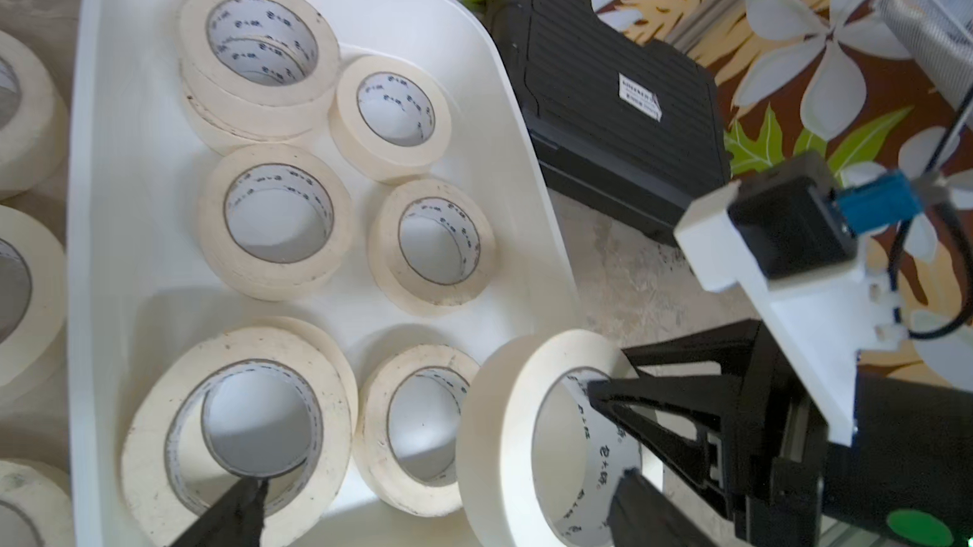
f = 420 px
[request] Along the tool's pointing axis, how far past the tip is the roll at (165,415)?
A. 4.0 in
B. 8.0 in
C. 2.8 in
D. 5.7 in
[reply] A
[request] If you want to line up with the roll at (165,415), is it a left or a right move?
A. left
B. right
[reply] A
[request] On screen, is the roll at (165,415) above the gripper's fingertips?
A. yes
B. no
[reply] A
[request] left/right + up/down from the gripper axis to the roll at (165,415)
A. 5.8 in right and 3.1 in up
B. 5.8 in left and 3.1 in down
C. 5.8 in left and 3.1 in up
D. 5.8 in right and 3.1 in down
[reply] B
